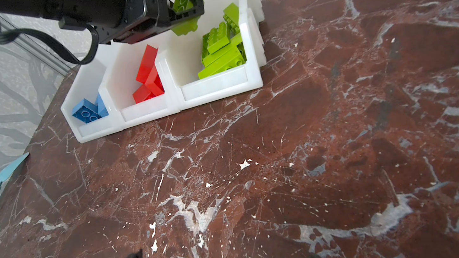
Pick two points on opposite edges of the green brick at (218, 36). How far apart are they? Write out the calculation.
Actual size ≈ 3.4 cm
Edges: (207, 44), (228, 30)
Size in pixels = sqrt((228 - 207)^2 + (44 - 30)^2) = 25 px
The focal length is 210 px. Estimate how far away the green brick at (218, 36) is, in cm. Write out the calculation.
Distance from the camera = focal length * actual size / size in pixels = 210 * 3.4 / 25 = 28.6 cm
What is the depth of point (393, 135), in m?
0.185
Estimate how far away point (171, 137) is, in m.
0.327
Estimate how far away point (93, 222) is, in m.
0.331
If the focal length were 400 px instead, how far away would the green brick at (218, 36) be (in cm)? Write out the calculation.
Distance from the camera = focal length * actual size / size in pixels = 400 * 3.4 / 25 = 54.4 cm
